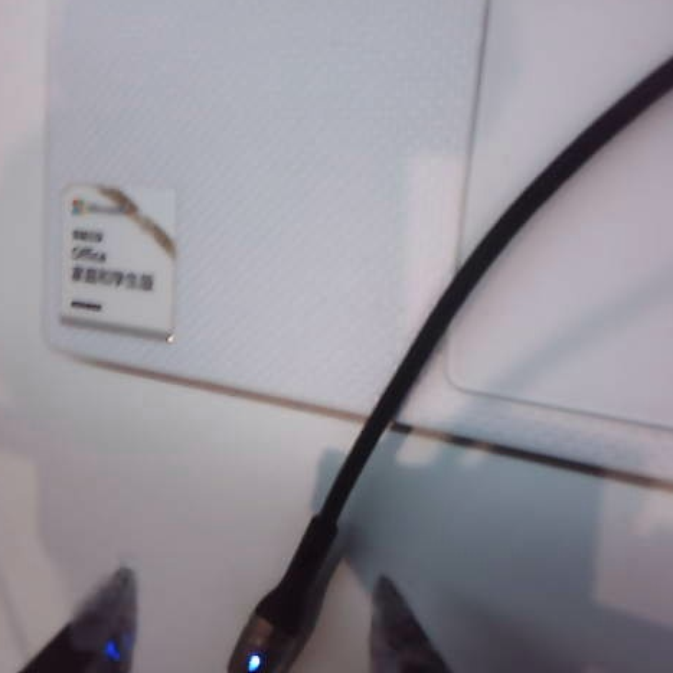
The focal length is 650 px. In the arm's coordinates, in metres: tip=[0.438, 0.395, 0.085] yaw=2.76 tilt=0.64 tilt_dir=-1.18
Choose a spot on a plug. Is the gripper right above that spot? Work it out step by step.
Plug: at (277, 631)
Spot straight below the gripper: (346, 507)
Offset right in the image ≈ -0.012 m
Offset up in the image ≈ -0.026 m
Image right, in the arm's axes = (cos(yaw), sin(yaw)) = (cos(2.76), sin(2.76)) = (-0.928, 0.372)
Image up, in the arm's axes = (-sin(yaw), cos(yaw)) = (-0.372, -0.928)
Move = offset right * image right + offset up * image up = -0.012 * (-0.928, 0.372) + (-0.026) * (-0.372, -0.928) = (0.021, 0.020) m
New position = tip + move = (0.438, 0.395) + (0.021, 0.020) = (0.459, 0.415) m
Distance to move = sqrt(0.021^2 + 0.020^2) = 0.029 m
Lined up (within 0.02 m)? 0.029 >= 0.02, so no
